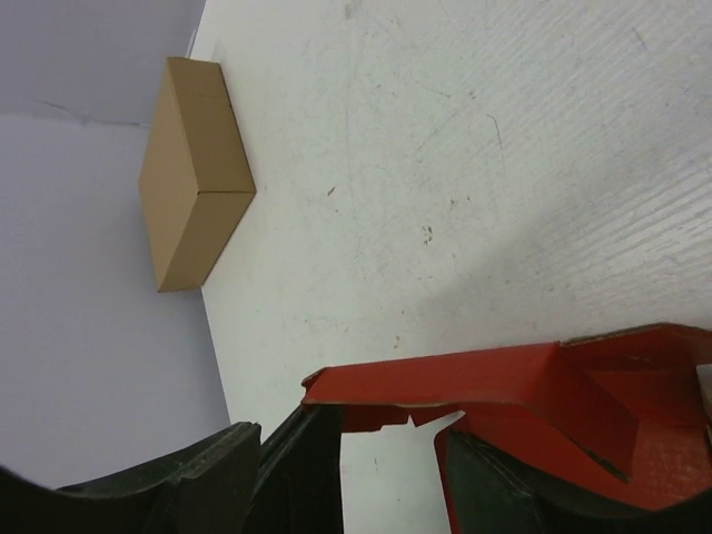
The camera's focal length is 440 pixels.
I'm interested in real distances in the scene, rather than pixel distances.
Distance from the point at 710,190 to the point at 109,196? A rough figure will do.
758 mm.
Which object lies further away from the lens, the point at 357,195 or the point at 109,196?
The point at 109,196.
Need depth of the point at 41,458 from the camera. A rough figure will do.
528 mm.
